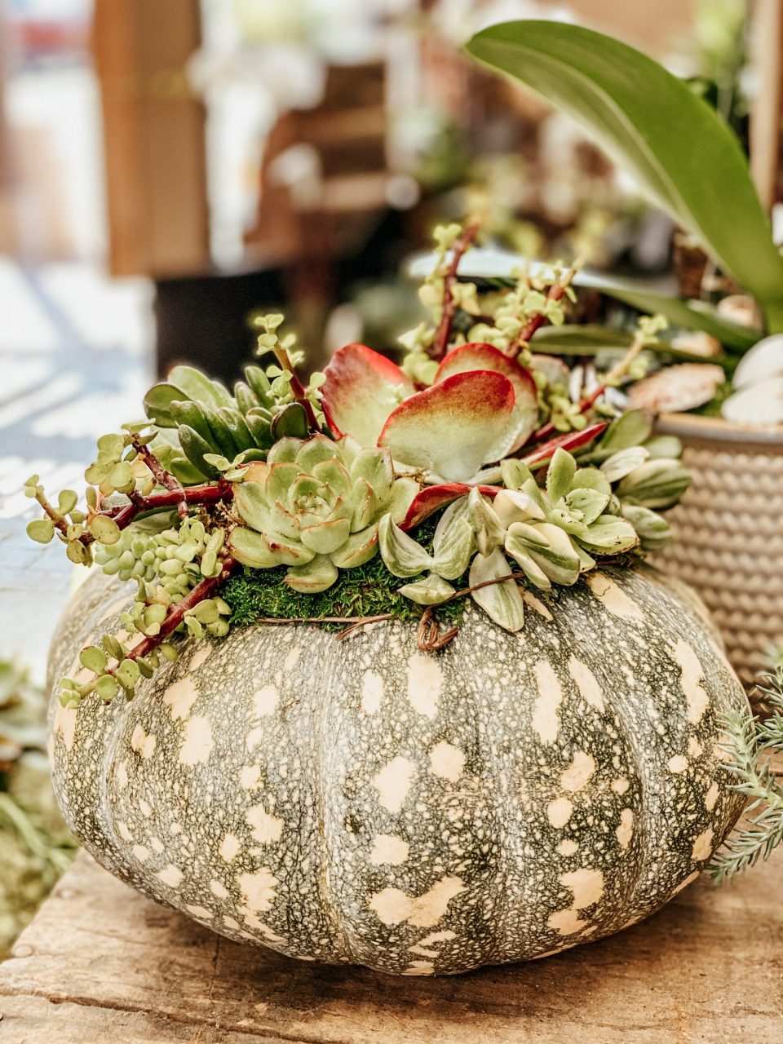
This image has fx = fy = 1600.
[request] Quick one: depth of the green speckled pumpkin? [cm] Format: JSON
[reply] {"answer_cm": 55.0}
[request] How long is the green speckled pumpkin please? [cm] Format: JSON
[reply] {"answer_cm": 23.4}
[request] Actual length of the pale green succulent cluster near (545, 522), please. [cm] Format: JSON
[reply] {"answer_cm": 11.1}
